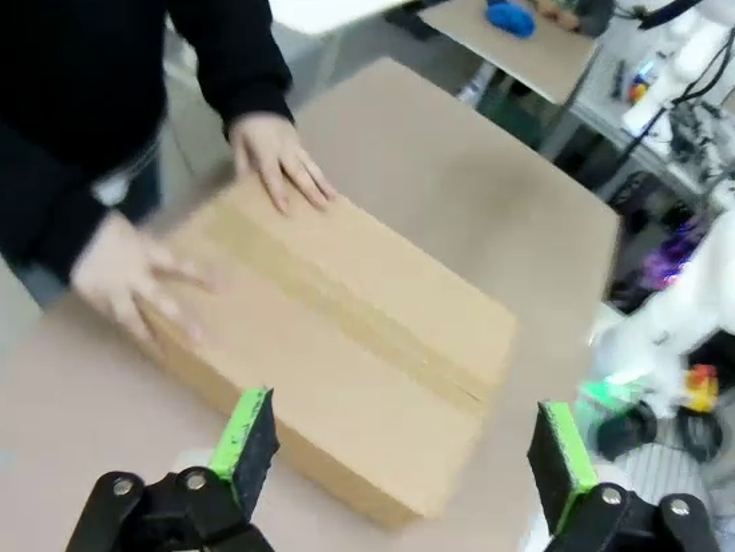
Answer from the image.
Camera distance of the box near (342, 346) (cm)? 45.0 centimeters
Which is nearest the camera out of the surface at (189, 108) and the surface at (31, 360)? the surface at (31, 360)
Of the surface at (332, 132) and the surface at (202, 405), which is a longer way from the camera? the surface at (332, 132)
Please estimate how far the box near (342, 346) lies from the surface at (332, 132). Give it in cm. 44.5 centimeters
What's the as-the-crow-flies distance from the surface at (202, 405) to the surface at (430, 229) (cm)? 41.3 centimeters
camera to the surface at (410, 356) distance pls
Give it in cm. 46.6 centimeters
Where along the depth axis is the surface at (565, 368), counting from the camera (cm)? 64.3 centimeters
